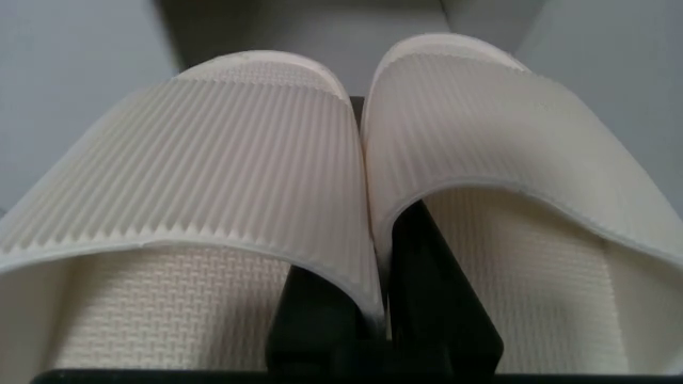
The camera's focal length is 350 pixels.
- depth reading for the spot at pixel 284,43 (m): 0.456
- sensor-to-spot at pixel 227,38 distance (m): 0.446
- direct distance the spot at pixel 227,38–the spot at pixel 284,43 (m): 0.071
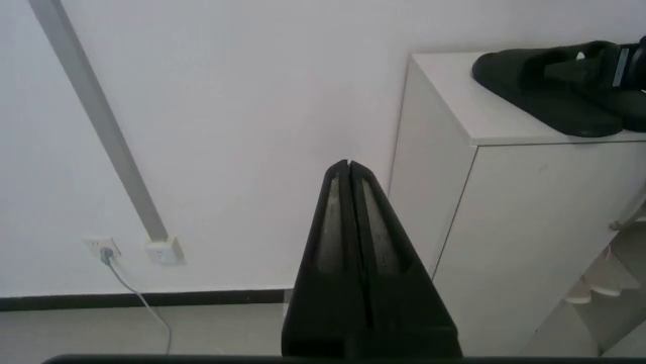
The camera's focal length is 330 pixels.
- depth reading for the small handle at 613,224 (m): 0.439
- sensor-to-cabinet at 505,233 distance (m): 0.437
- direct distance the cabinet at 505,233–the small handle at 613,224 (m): 0.149
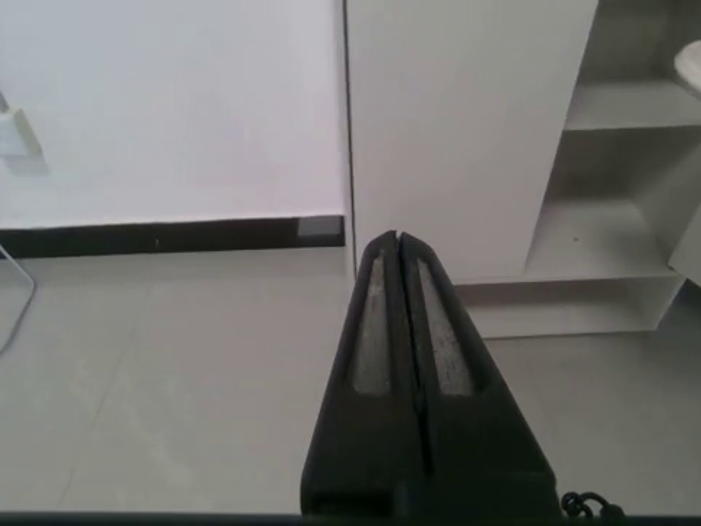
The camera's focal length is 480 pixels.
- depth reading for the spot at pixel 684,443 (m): 0.640
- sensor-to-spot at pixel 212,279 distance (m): 0.885
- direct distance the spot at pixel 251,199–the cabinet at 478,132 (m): 0.479
